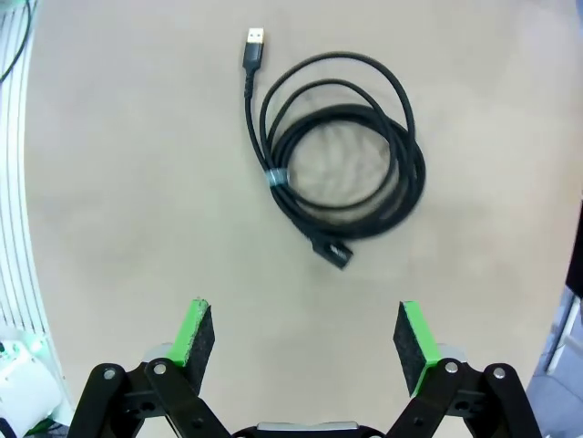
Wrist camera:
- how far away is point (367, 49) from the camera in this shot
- Roughly 23.7 centimeters from the viewpoint.
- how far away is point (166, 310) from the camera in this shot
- Roughly 28.8 centimeters from the viewpoint.
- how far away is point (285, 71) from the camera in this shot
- Roughly 24.1 centimeters from the viewpoint.
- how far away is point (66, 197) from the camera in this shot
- Roughly 26.3 centimeters from the viewpoint.
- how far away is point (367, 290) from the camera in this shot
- Roughly 28.4 centimeters from the viewpoint.
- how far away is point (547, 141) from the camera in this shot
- Roughly 25.1 centimeters from the viewpoint.
